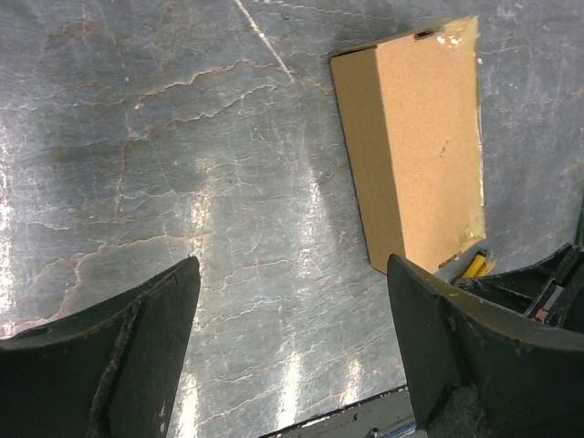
How far laterally do the gripper fingers have to travel to be aligned with the box located at (406, 87)? Roughly is fine.
Answer:
right: 73mm
Along the approach direction, how far must the gripper still advance to reach the box located at (406, 87)? Roughly is fine.
Answer:
around 130mm
